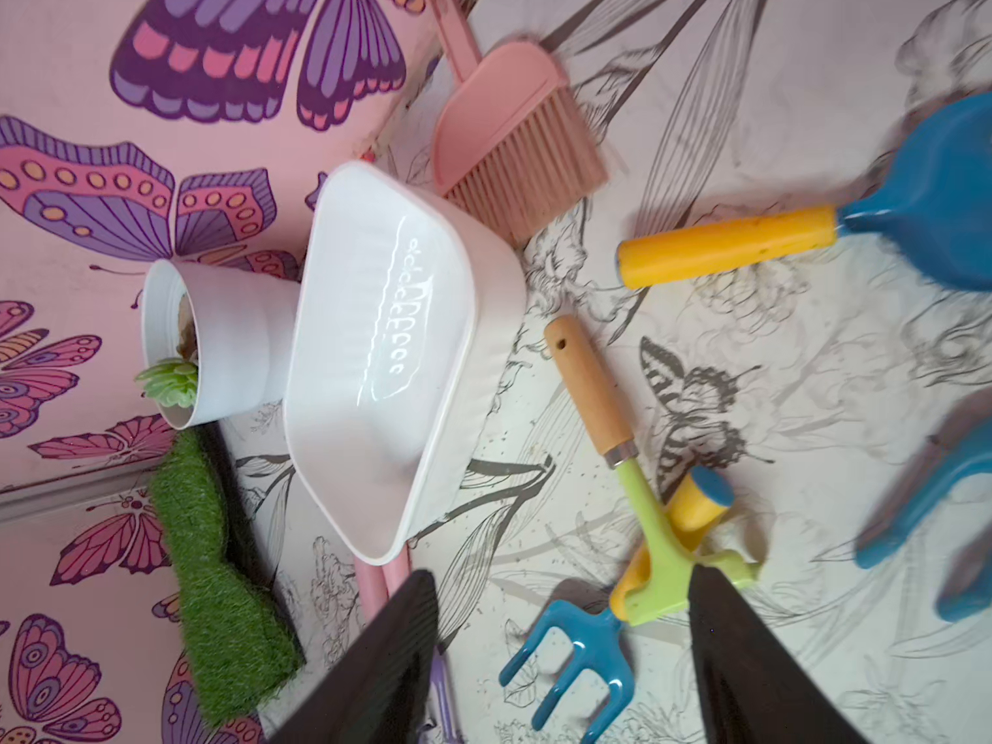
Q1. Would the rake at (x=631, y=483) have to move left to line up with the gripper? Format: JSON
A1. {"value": true}

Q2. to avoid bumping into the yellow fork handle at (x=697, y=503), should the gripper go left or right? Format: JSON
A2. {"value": "left"}

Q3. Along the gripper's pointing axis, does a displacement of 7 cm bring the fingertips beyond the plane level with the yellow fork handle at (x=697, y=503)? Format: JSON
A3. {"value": false}

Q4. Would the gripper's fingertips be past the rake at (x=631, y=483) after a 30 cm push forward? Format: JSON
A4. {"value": true}

